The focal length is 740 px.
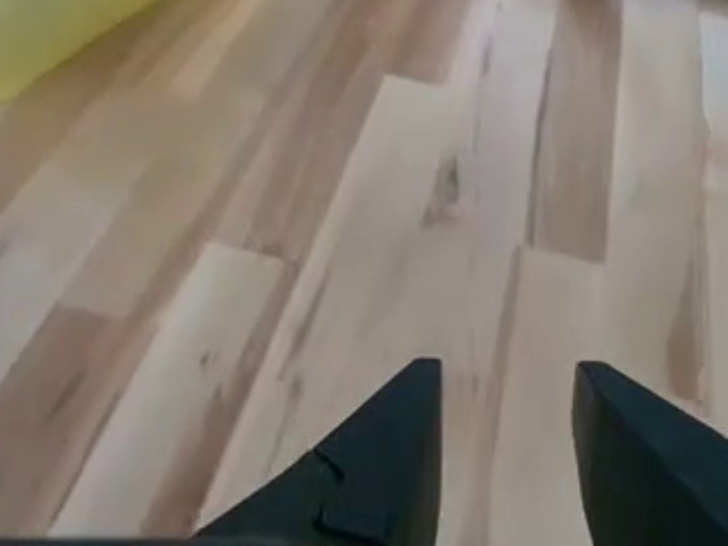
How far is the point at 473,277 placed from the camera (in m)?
0.330

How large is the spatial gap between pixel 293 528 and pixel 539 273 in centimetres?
28.6

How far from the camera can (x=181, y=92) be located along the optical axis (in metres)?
0.397

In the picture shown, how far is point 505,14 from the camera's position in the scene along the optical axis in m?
0.465

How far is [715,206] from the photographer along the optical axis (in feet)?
1.204

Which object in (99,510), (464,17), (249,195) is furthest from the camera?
(464,17)

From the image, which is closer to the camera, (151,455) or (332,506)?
(332,506)

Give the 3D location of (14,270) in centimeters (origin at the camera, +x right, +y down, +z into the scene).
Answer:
(-14.1, -0.1, 31.9)

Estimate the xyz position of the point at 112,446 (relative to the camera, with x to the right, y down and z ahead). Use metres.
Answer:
(-0.088, 0.061, 0.274)

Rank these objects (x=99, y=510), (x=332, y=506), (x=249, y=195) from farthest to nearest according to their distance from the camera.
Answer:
(x=249, y=195) > (x=99, y=510) > (x=332, y=506)

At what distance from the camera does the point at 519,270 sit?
1.093ft

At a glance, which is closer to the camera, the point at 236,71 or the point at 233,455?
the point at 233,455

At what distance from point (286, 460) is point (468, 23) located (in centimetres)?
30.2

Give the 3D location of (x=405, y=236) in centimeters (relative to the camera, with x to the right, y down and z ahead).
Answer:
(2.0, -1.7, 34.2)

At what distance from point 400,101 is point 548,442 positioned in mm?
207

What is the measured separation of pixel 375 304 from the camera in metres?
0.317

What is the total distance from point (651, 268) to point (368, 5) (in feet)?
0.795

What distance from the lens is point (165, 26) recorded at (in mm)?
430

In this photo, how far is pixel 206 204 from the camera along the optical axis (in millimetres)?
348

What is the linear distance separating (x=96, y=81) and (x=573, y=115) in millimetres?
255

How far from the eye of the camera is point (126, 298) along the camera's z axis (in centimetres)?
31.4

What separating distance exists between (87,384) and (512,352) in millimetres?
165

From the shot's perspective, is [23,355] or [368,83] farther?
[368,83]
